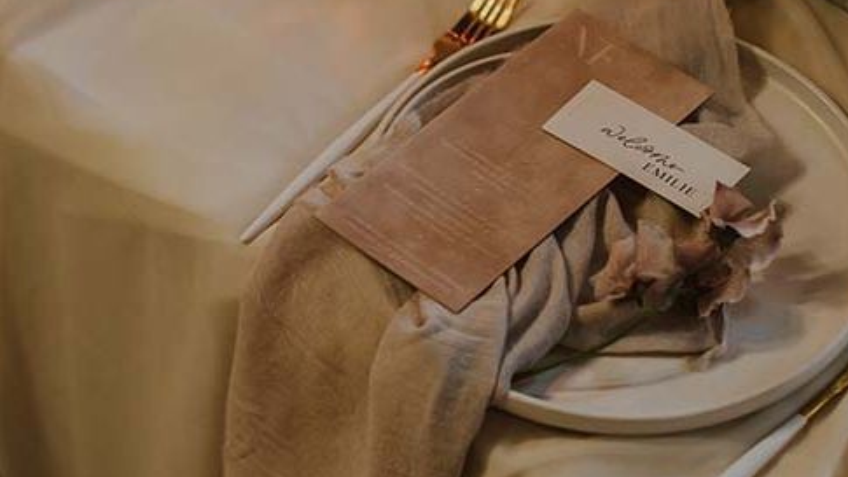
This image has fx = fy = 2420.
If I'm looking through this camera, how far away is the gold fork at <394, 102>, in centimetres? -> Roughly 130.7 centimetres.
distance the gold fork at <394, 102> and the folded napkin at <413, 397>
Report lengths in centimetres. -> Roughly 21.2 centimetres.
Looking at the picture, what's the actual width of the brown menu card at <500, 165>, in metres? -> Roughly 0.082 metres.
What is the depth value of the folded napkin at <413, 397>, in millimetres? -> Roughly 1156 millimetres.
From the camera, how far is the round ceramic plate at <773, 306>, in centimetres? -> Roughly 121.7 centimetres.
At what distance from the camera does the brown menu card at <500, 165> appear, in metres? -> Roughly 1.249 metres.
